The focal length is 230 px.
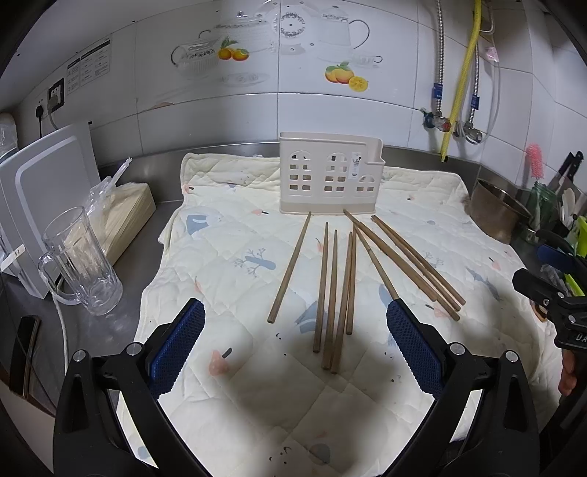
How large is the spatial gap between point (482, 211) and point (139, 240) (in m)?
0.736

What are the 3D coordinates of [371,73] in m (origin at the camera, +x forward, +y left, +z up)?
(0.388, -0.169, 0.365)

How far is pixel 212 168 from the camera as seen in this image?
0.433m

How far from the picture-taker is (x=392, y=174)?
1.647 ft

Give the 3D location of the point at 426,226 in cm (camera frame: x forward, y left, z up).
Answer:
(40.4, -26.5, 2.2)

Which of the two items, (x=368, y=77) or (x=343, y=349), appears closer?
(x=343, y=349)

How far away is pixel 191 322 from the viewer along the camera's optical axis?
0.093 metres

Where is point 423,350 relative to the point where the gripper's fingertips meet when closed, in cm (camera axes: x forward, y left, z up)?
(-6.2, -4.9, -0.9)

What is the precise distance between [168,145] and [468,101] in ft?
2.561

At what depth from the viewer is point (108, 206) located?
315 mm

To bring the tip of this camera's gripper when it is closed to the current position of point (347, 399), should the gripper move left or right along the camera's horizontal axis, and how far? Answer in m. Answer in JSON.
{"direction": "right", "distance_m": 0.047}

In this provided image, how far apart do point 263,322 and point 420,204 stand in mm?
454

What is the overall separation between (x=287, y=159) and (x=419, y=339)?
0.342 metres

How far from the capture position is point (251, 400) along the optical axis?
161 millimetres

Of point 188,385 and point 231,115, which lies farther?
point 231,115

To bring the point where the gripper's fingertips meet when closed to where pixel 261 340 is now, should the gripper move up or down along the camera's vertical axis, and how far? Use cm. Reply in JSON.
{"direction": "down", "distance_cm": 7.2}

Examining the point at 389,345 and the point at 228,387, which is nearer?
the point at 228,387

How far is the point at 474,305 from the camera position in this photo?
0.787 ft

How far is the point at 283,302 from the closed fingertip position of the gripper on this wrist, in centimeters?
13.6

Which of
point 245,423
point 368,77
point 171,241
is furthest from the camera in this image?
point 368,77

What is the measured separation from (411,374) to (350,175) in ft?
1.055

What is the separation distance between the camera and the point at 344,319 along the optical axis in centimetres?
24.0

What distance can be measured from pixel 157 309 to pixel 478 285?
464mm

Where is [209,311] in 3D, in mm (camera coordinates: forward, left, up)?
(239, 101, -86)

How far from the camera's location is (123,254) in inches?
12.67

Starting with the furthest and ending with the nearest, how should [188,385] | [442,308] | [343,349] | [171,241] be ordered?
[171,241] > [442,308] > [343,349] > [188,385]

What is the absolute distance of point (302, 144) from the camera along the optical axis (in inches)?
13.60
